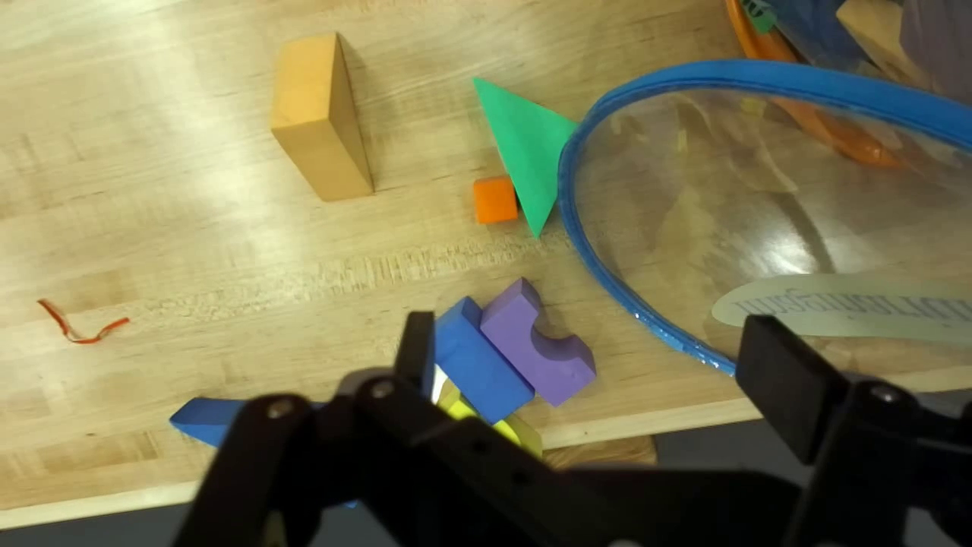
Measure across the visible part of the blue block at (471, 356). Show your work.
Physical size ≈ 8.1 cm
Edge pixels: (444, 314), (509, 414)
Size in the image = √((509 - 444)² + (414 - 314)²) = 119 px
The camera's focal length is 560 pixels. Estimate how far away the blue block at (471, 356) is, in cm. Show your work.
Distance from the camera = focal length × physical size / size in the image = 560 × 8.1 / 119 = 38.1 cm
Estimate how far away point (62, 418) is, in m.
0.455
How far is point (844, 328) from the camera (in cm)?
26.2
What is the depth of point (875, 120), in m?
0.136
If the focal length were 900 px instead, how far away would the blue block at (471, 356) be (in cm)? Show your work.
Distance from the camera = focal length × physical size / size in the image = 900 × 8.1 / 119 = 61.3 cm
